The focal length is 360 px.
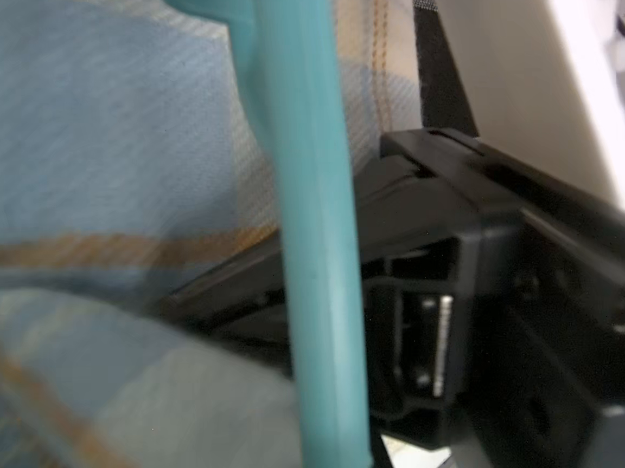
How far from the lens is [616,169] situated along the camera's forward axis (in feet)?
0.192

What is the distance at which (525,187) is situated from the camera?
7.4 cm

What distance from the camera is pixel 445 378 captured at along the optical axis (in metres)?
0.077

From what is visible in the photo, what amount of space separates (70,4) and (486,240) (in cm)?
9.3

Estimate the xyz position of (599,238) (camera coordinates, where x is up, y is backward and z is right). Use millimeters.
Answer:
(-1, -58, 50)

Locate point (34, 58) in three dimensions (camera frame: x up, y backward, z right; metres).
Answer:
(0.032, -0.076, -0.053)

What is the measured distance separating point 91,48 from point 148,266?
4.6 cm

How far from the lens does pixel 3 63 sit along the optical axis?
74 millimetres

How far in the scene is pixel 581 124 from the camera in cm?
5.9

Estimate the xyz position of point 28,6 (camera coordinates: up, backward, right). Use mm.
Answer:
(40, -74, -53)

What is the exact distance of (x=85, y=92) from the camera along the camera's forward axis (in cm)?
8.0

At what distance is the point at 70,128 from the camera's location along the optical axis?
0.080 meters

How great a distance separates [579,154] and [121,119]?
0.094m

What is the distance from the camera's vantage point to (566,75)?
0.058 meters

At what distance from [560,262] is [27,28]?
107mm

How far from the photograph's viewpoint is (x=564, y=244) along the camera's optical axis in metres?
0.059

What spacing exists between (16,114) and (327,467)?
0.082 m

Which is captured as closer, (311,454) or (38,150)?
(311,454)
